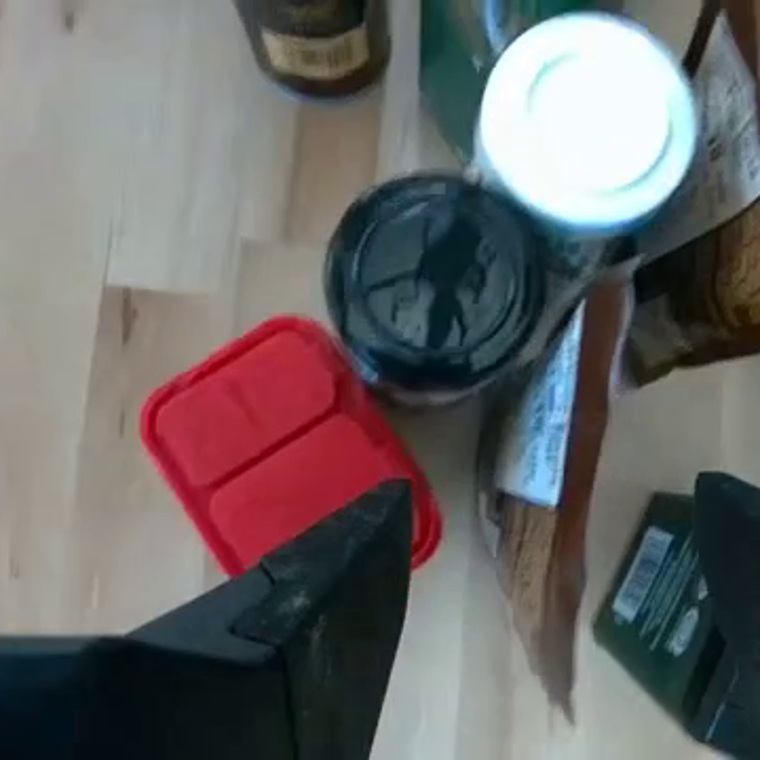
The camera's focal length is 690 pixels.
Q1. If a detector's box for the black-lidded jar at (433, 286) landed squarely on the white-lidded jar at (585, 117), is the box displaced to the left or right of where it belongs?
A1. right

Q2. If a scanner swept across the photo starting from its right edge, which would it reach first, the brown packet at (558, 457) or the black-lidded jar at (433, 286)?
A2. the brown packet

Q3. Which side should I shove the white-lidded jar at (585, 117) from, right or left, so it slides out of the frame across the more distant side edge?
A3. right

